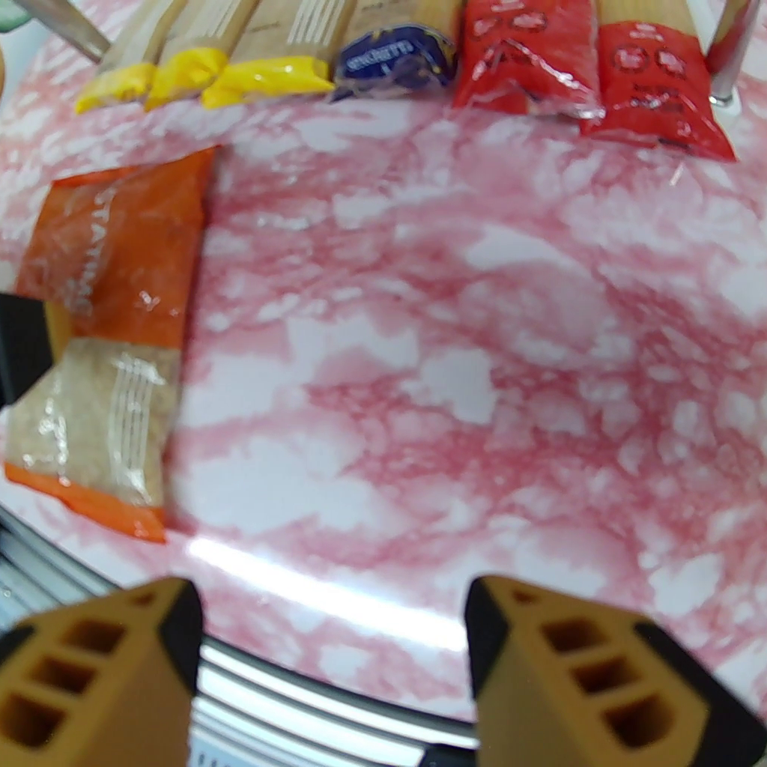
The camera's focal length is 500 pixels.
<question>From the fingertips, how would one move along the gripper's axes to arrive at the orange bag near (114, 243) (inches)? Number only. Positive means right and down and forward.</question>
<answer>-6.1, -0.5, 10.4</answer>
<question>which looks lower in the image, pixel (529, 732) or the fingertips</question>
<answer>pixel (529, 732)</answer>
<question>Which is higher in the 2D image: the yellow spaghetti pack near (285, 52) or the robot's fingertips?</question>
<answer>the yellow spaghetti pack near (285, 52)</answer>
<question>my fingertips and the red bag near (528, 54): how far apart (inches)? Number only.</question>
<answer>9.2</answer>
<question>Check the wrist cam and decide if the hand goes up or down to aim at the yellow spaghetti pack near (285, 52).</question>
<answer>up</answer>
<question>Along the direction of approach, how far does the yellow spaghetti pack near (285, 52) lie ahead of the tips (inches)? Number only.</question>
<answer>9.4</answer>
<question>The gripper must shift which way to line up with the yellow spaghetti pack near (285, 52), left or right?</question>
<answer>left</answer>
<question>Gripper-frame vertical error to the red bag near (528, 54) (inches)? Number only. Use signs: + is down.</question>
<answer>-5.0</answer>
